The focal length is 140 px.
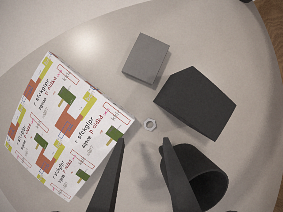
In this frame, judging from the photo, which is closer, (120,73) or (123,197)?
(120,73)

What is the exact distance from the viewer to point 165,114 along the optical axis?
24.6cm

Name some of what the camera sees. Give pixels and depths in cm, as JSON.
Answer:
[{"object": "nut", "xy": [153, 125], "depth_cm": 23.7}, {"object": "box", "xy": [196, 102], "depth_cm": 15.1}, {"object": "mug", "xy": [203, 184], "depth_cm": 21.5}]

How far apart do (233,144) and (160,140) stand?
172mm

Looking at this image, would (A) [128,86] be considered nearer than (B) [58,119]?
No

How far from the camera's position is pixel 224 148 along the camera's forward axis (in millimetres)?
262

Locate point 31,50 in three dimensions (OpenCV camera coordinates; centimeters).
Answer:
(-89.7, -45.9, 87.4)

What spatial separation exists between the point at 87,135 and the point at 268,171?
0.511m

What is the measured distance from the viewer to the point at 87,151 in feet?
0.670

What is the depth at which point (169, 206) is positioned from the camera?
26.7 cm

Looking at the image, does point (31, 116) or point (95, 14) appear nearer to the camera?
point (31, 116)

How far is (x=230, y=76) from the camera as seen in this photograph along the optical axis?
0.249 m

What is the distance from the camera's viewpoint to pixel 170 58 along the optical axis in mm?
237

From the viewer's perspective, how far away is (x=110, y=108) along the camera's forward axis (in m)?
0.201

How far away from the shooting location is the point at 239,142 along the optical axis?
10.44 inches

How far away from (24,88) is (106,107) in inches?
7.59

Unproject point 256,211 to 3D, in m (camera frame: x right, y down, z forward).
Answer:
(0.433, 0.398, 0.310)

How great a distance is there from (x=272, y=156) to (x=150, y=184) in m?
0.378
